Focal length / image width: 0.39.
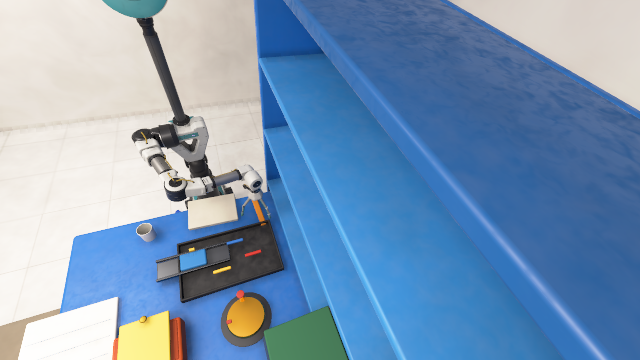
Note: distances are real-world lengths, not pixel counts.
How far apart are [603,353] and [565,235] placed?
0.341ft

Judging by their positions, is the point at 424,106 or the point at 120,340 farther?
the point at 120,340

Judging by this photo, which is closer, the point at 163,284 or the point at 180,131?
the point at 163,284

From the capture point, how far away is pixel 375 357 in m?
0.840

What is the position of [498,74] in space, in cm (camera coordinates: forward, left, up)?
(47.7, -32.2, 19.0)

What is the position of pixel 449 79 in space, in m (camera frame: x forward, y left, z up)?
(0.444, -0.217, 0.169)

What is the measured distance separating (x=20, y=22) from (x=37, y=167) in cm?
127.9

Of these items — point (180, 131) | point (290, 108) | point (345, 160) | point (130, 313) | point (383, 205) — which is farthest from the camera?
point (180, 131)

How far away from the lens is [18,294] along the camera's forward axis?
1894mm

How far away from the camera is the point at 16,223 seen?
221.4cm

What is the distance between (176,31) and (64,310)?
2.604m

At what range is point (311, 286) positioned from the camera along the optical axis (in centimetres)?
139.6

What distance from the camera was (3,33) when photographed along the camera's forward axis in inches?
89.20

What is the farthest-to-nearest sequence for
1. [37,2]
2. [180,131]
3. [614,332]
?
[37,2] > [180,131] > [614,332]

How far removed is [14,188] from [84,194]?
1.989 feet

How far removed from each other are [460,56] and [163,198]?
2.705 metres

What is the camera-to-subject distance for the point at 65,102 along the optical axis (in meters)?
2.826

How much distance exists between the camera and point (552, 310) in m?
0.223

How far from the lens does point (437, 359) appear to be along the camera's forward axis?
1.661 feet

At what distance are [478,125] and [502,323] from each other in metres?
0.458

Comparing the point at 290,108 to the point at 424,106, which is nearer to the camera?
the point at 424,106

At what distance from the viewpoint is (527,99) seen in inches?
16.96

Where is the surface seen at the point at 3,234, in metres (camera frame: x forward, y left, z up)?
(2.146, 2.564, -0.442)
